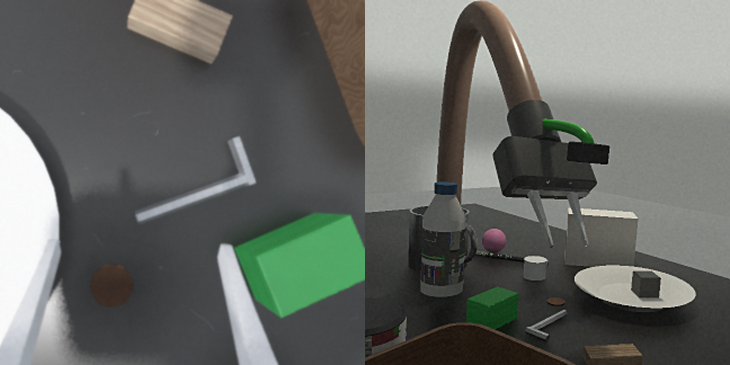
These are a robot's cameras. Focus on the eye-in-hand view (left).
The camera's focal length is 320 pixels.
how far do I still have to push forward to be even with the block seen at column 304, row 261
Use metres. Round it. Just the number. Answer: 0.04
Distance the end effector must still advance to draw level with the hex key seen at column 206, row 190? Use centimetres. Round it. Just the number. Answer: 8
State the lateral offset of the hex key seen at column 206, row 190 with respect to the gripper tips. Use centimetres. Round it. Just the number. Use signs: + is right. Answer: 4
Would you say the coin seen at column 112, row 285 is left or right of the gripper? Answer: left
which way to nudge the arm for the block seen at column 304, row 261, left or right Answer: right
